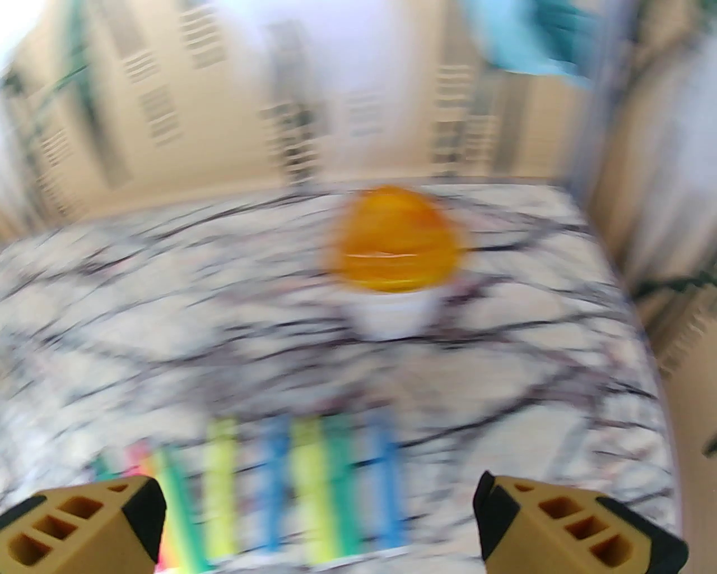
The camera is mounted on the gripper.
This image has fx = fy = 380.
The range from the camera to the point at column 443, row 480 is 0.244 m.
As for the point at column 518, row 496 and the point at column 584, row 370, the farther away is the point at column 584, row 370.
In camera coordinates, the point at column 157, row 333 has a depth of 0.353 m.
